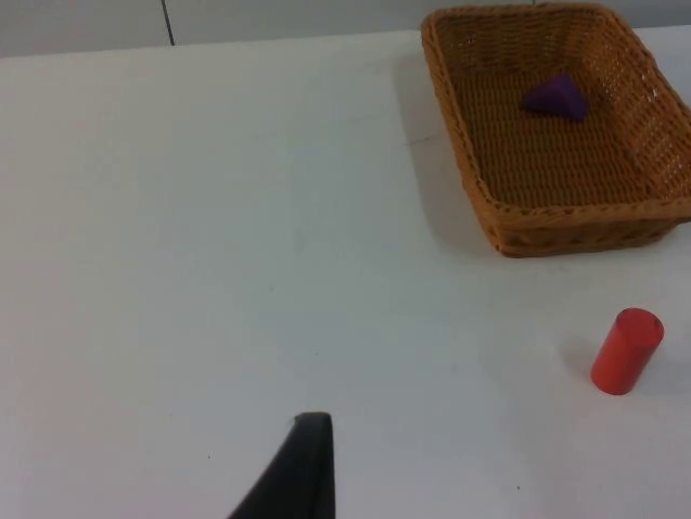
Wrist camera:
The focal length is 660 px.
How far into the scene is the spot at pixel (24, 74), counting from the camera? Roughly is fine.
The spot at pixel (24, 74) sits 72 cm from the camera.
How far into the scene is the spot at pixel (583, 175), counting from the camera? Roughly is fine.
The spot at pixel (583, 175) sits 60 cm from the camera.
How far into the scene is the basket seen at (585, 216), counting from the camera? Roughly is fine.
The basket seen at (585, 216) sits 49 cm from the camera.
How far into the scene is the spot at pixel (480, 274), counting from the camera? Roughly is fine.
The spot at pixel (480, 274) sits 53 cm from the camera.
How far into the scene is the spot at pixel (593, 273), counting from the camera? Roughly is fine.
The spot at pixel (593, 273) sits 53 cm from the camera.
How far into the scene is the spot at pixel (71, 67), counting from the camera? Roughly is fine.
The spot at pixel (71, 67) sits 72 cm from the camera.
